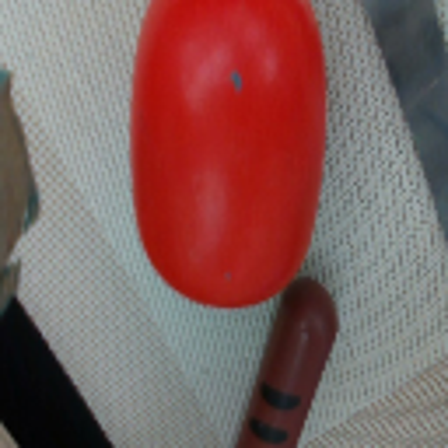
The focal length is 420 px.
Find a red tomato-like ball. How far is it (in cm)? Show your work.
Location: (229, 134)
Opposite edges: (134, 154), (323, 154)
Span in the image = 323 - 134 = 189 px
Actual span ~ 4.3 cm
Depth = focal length * actual span / span in the image = 420 * 4.3 / 189 = 9.6 cm
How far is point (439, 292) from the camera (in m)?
0.136
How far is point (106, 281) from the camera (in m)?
0.146
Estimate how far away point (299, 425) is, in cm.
14.0
